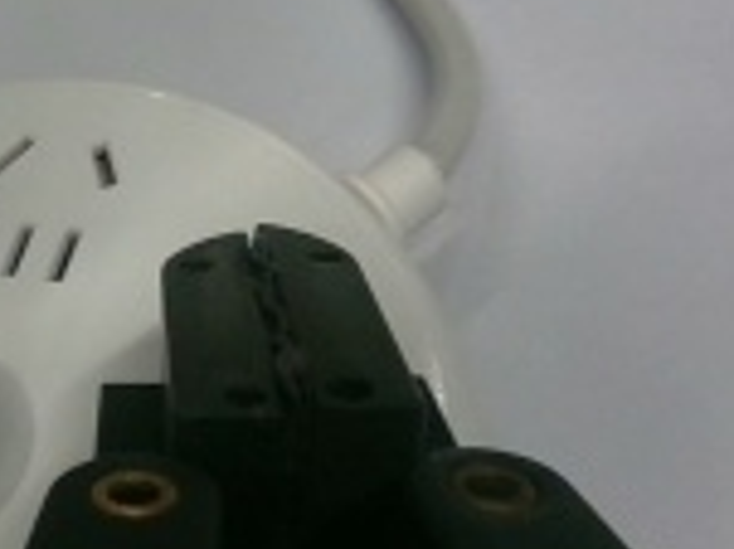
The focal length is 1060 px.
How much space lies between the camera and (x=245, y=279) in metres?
0.096

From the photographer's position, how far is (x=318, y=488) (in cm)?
7.8

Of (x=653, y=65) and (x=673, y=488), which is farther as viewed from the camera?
(x=653, y=65)

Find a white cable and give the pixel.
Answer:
(439, 17)

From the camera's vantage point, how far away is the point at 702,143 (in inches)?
6.52

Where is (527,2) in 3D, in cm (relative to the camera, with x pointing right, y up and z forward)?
(2.5, 4.5, 18.4)

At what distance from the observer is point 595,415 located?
142 millimetres

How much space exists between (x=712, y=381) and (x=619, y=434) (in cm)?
1.4

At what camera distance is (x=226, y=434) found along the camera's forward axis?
0.076 metres

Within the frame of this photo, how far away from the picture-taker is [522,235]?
0.158m

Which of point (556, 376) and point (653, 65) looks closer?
point (556, 376)

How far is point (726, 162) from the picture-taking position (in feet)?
0.536

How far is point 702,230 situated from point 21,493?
0.100 metres

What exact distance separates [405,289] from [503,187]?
0.212 ft

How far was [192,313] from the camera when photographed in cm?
8.9

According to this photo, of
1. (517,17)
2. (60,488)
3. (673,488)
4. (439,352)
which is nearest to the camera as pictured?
(60,488)

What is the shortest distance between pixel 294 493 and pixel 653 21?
0.415ft

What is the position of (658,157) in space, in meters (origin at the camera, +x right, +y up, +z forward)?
(0.041, 0.017, 0.165)
